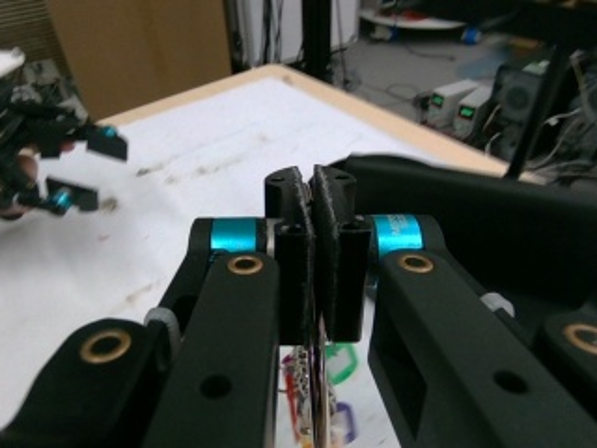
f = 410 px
how far away is the spot at pixel (x=502, y=290) from the spot at pixel (x=194, y=210)
I need it in inches. Round it. -> 12in
I need the actual distance from the spot at pixel (x=409, y=47) to the spot at pixel (x=21, y=372), not the on-screen one. I need it in inches. Round it. -> 108in
the depth at the spot at pixel (x=194, y=210) in inches? Round it. -> 17in
Find how much deeper the spot at pixel (x=409, y=47) is than the spot at pixel (x=23, y=348) in this image. I need it in inches. Round it. -> 89in
